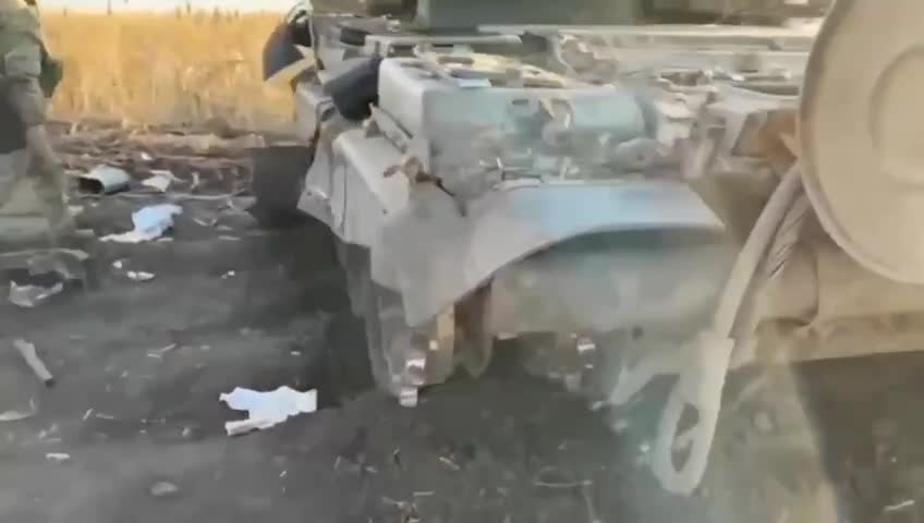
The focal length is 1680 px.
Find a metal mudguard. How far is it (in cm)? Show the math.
Location: (512, 233)
Edges: (372, 263), (695, 194)
Size in pixels = sqrt((695 - 372)^2 + (263 - 194)^2) = 330 px
Physical size ≈ 75.6 cm
Depth = focal length * physical size / size in pixels = 1680 * 75.6 / 330 = 384.9 cm
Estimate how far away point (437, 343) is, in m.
4.145
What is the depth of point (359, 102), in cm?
497.4
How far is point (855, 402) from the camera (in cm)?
404.7
